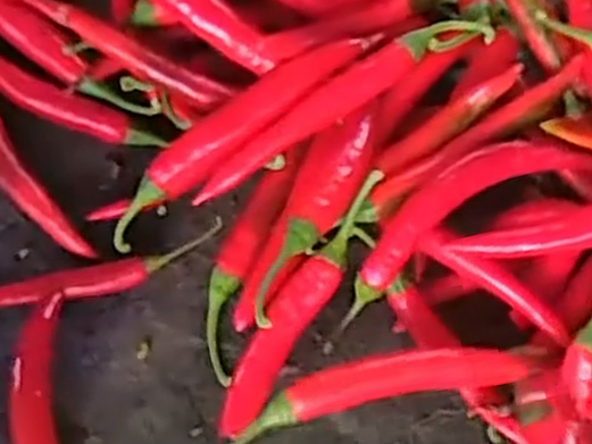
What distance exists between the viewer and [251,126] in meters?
0.424

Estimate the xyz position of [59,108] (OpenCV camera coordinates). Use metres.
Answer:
(-0.121, -0.058, 0.452)

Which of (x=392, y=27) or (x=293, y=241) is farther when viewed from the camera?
(x=392, y=27)

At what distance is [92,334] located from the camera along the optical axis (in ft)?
1.448

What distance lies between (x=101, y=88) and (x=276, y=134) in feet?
0.340

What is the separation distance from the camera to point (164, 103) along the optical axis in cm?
44.6

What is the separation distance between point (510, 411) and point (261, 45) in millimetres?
212

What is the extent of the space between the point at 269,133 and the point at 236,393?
12.8 centimetres

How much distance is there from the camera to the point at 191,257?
1.498ft

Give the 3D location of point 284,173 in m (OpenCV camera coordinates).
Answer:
(-0.006, -0.024, 0.439)

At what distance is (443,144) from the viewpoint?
0.435m

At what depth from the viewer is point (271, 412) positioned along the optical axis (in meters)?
0.400

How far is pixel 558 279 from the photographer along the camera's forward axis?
1.440 ft

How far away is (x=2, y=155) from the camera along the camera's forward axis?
0.443 meters

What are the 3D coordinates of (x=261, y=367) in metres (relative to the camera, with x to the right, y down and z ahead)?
(-0.017, 0.072, 0.426)

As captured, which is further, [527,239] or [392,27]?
[392,27]

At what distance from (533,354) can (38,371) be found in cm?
24.0

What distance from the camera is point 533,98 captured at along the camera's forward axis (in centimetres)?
42.9

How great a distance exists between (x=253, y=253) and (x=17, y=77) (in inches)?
5.96

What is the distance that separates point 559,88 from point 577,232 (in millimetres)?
75
